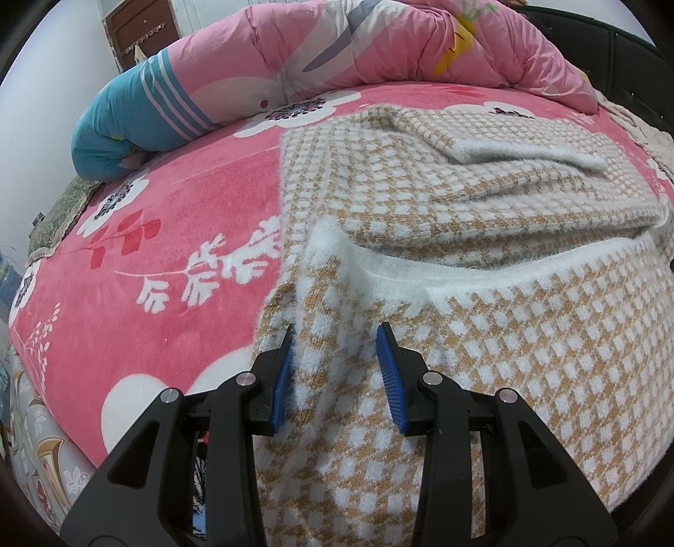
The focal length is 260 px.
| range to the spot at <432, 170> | 16.7cm. |
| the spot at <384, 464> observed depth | 7.9cm. |
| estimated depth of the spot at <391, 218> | 13.7cm. |
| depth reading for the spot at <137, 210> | 30.1cm. |
